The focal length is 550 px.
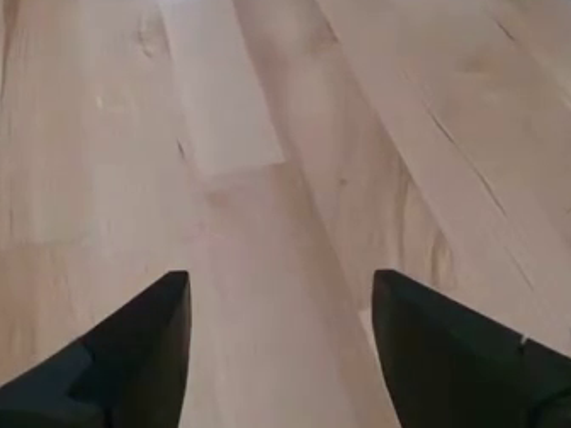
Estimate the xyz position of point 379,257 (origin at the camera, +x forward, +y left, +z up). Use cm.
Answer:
(22.9, -3.8, -1.8)

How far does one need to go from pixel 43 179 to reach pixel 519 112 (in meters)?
0.23

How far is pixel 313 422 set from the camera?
18.9 centimetres

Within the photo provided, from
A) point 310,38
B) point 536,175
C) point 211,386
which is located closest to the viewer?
point 211,386

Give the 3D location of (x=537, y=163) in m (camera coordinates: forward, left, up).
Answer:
(0.264, -0.115, 0.023)

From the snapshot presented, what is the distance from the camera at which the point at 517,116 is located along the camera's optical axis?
0.28 metres

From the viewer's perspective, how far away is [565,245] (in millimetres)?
237

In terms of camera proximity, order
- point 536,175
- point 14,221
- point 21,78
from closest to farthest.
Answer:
point 14,221, point 536,175, point 21,78

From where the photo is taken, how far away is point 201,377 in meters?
0.20

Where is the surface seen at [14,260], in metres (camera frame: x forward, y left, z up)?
(0.219, 0.113, -0.019)

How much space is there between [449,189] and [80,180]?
0.547 ft

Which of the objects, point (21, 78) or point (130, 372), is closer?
point (130, 372)

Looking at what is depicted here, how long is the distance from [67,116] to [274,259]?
133mm

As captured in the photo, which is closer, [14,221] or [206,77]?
[14,221]

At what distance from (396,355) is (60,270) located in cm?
16.5

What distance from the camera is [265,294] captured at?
21.7cm

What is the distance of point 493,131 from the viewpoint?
0.902ft

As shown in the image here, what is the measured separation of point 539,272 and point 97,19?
0.887ft

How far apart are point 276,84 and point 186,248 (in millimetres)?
110

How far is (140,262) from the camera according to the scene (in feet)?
0.73

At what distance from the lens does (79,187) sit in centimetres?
24.3

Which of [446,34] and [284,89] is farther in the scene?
[446,34]

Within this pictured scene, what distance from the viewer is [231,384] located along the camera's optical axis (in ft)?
0.64
